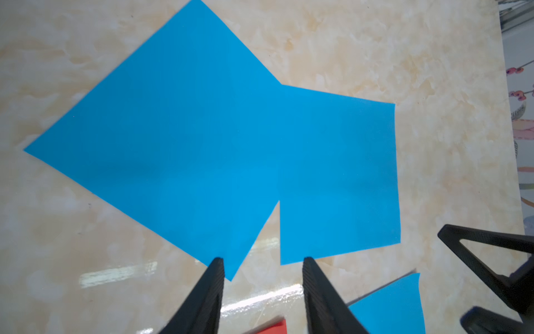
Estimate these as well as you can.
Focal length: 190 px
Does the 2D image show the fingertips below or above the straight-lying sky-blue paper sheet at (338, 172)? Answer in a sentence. In the 2D image, the fingertips are below the straight-lying sky-blue paper sheet at (338, 172).
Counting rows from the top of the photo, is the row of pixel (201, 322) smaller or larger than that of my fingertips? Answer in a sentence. The row number is larger for pixel (201, 322).
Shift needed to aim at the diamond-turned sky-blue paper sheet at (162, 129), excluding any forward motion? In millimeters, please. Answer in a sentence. The offset is 94 millimetres left and 36 millimetres up.
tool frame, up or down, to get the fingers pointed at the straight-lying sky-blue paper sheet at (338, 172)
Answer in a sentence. For pointing at the straight-lying sky-blue paper sheet at (338, 172), the required vertical shift in gripper coordinates is down.
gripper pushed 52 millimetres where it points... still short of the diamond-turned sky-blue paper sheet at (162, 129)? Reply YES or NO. YES.
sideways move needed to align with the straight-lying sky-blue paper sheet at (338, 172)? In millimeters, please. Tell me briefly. From here, 93 millimetres right.
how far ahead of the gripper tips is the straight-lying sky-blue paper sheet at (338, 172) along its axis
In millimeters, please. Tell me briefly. 143 millimetres along the approach axis.
